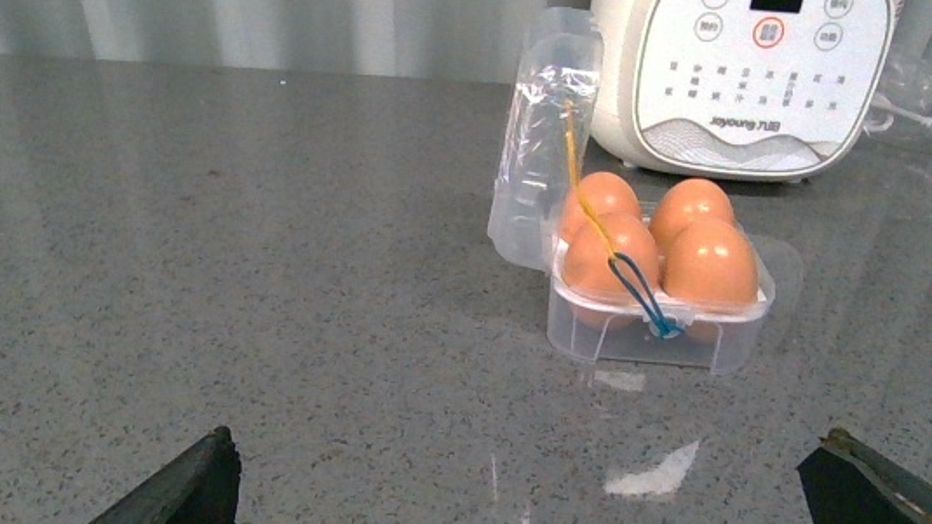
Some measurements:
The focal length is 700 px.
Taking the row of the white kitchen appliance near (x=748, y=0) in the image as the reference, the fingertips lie below it.
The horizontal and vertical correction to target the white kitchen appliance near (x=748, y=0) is 16.9 centimetres right and 2.1 centimetres up.
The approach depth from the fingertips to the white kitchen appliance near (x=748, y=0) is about 38.5 centimetres.
